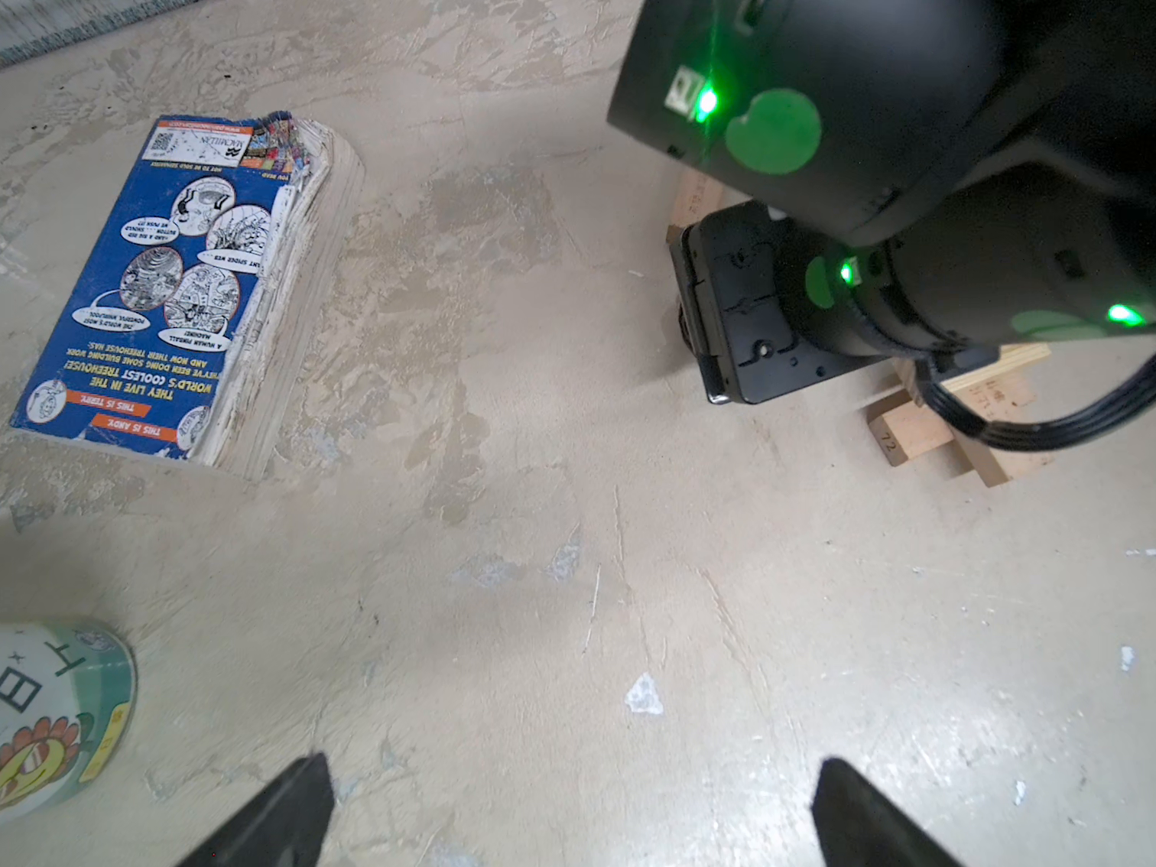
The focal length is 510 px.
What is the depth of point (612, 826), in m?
0.231
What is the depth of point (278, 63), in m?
0.363
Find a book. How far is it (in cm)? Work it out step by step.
Location: (165, 371)
Edge pixels: (135, 453), (253, 119)
Size in the image = √((253 − 135)² + (453 − 119)²) = 354 px
True size ≈ 19.7 cm
Depth = focal length × true size ÷ size in the image = 510 × 19.7 ÷ 354 = 28.4 cm
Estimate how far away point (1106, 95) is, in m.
0.076
